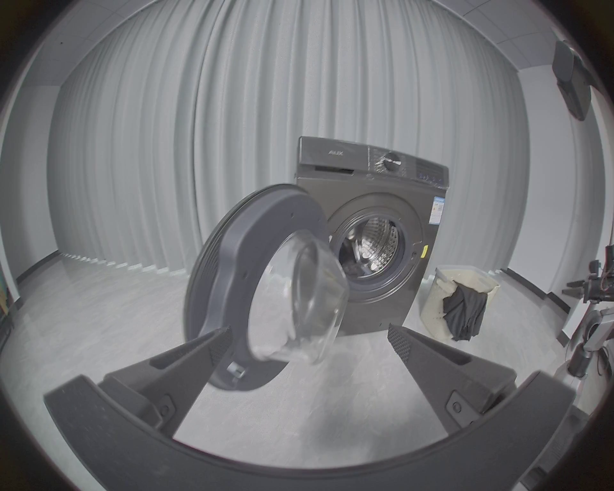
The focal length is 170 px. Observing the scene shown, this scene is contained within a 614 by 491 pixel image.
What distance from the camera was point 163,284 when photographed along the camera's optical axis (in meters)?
1.01

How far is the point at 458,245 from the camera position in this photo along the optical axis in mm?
1187

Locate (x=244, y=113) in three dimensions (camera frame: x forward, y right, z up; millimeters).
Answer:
(792, -369, 786)

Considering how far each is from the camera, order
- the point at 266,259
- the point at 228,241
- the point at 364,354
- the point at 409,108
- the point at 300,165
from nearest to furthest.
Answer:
the point at 228,241
the point at 266,259
the point at 300,165
the point at 364,354
the point at 409,108

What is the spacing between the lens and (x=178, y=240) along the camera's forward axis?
3.433 ft

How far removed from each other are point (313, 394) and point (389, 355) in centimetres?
40.8

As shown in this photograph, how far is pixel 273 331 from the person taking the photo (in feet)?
0.79

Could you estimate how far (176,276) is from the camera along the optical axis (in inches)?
44.55

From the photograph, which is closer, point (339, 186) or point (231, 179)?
point (339, 186)

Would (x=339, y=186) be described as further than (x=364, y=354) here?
No

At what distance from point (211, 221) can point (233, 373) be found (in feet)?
3.46

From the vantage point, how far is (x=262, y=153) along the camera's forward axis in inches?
36.10

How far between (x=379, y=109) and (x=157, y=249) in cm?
193.2

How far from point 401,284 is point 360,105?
1032mm

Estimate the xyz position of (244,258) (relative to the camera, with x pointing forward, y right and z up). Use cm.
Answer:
(19.6, -7.6, -1.7)

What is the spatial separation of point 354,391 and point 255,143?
133.0 cm

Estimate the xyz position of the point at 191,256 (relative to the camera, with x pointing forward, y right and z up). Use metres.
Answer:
(1.104, -0.872, -0.091)

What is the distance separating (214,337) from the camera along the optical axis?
79 mm

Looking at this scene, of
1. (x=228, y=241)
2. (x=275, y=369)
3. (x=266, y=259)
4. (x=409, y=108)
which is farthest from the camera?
(x=409, y=108)

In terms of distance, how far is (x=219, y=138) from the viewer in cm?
82.5

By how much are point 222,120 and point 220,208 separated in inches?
21.83

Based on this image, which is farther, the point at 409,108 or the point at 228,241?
the point at 409,108

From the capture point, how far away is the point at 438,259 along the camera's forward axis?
1.24 m
